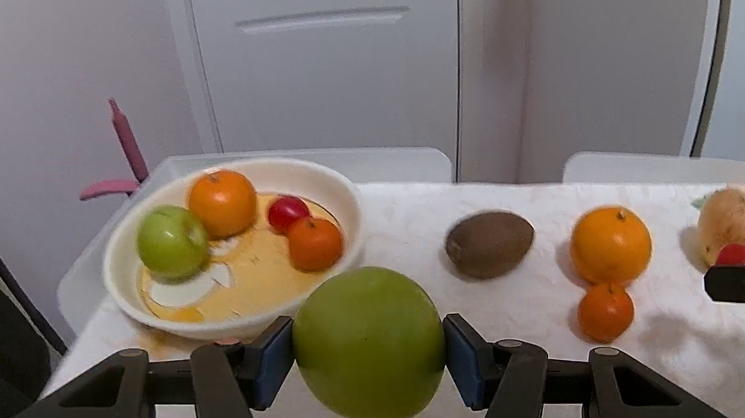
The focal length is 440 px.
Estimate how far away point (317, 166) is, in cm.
37.2
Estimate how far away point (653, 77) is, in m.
0.464
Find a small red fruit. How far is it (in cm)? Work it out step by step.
Location: (285, 211)
Opposite edges: (269, 224), (303, 200)
Span in the image = √((303 − 269)² + (224 − 200)²) = 42 px
Actual span ≈ 3.2 cm
Distance from the camera = focal length × actual span ÷ span in the image = 440 × 3.2 ÷ 42 = 33.5 cm
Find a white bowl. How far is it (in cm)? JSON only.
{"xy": [321, 185], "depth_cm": 36.9}
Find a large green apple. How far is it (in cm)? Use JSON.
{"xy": [368, 333], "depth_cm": 12.1}
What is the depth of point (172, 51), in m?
1.152
